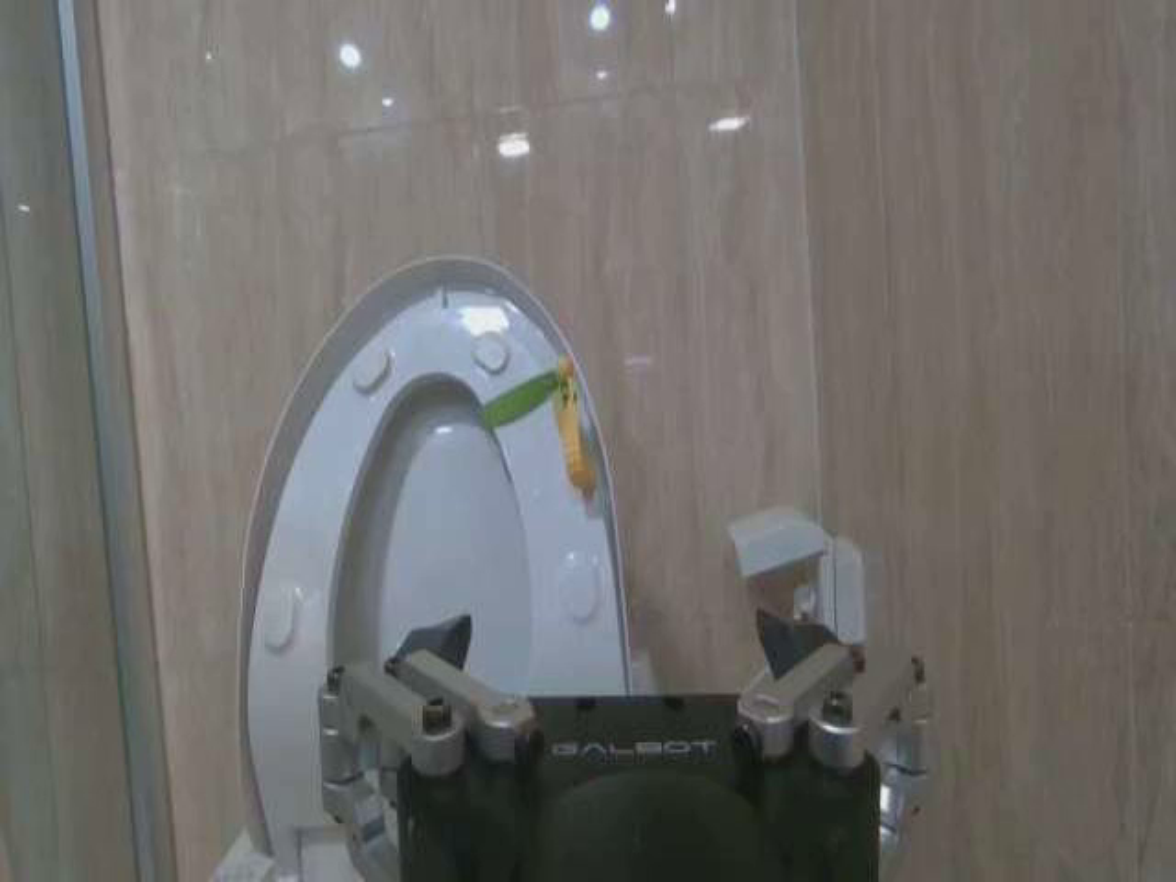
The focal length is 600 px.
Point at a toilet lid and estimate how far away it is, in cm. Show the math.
Location: (407, 515)
Endpoints: (245, 571), (615, 548)
Size in pixels = √((615 − 245)² + (571 − 548)²) = 371 px
Actual size ≈ 38.3 cm
Distance from the camera = focal length × actual size ÷ size in pixels = 600 × 38.3 ÷ 371 = 61.9 cm
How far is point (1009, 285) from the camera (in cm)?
43.8
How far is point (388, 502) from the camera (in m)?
0.647
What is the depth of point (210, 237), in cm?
92.5
